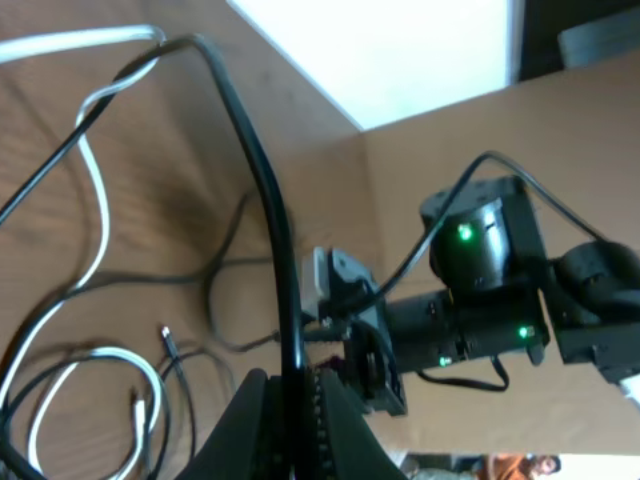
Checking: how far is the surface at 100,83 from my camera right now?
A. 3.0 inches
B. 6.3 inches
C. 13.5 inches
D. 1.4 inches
C
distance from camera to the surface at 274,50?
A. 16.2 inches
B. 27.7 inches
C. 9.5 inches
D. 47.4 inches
B
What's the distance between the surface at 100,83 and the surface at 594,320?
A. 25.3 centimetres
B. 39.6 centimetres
B
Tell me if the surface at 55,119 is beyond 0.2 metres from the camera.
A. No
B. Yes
B
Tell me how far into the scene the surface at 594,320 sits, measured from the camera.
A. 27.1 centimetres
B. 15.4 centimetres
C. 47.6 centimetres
A
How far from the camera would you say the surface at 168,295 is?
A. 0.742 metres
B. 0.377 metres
B
